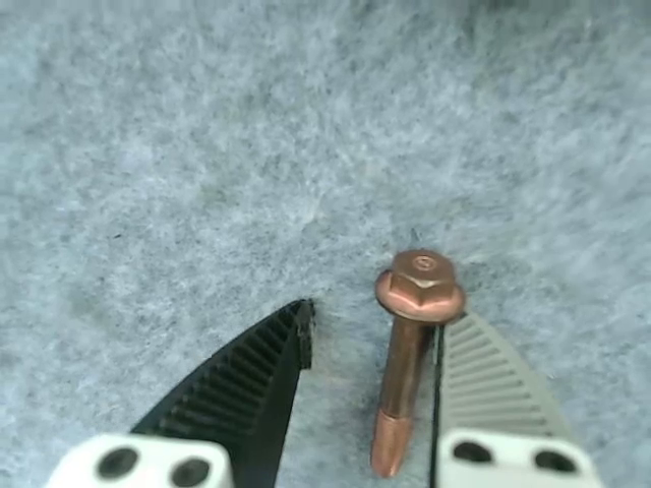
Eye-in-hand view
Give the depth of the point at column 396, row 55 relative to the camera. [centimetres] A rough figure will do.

Roughly 10 cm from the viewpoint.

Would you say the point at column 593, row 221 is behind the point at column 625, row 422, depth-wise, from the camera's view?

no

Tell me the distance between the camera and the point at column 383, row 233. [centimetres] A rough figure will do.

11 cm or so.

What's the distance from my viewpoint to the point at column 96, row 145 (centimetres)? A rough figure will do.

That's 11 cm.

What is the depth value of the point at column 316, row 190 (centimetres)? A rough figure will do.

Close to 11 cm.

